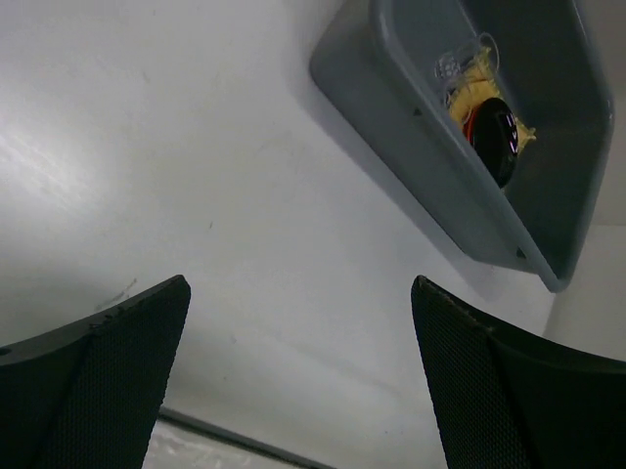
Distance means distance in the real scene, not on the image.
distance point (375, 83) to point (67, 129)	0.27 metres
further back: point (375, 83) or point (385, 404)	point (385, 404)
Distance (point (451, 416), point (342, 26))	0.37 metres
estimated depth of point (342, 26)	0.37 metres
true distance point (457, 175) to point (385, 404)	0.34 metres
